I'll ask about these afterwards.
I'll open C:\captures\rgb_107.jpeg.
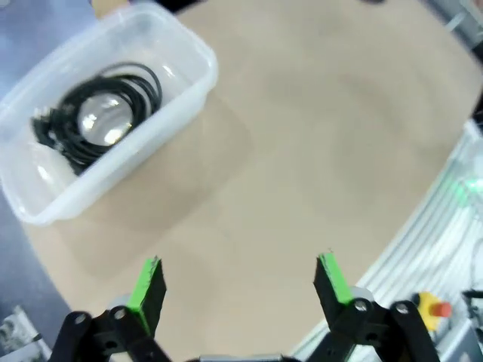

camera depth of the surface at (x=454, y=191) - 624 mm.
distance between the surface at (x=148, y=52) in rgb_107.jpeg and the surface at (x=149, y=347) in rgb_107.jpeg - 476 mm.
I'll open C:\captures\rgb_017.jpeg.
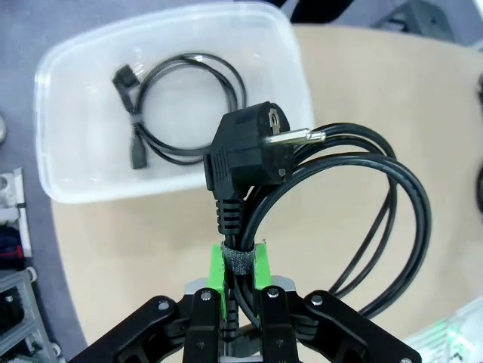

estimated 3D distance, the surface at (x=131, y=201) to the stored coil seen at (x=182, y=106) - 163 mm.
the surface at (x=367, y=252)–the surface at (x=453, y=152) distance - 284 mm.
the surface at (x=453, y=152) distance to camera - 430 mm.
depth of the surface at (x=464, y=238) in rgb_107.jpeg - 598 mm.
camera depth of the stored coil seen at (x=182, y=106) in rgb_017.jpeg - 386 mm.
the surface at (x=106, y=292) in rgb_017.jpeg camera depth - 387 mm.
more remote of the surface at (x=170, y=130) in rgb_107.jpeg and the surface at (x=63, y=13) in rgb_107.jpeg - The surface at (x=63, y=13) in rgb_107.jpeg.
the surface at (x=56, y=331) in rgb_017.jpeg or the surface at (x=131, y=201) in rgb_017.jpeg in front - The surface at (x=131, y=201) in rgb_017.jpeg.
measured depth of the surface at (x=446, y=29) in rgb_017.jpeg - 949 mm.
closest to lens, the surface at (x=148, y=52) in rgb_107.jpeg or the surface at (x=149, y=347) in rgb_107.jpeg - The surface at (x=149, y=347) in rgb_107.jpeg.
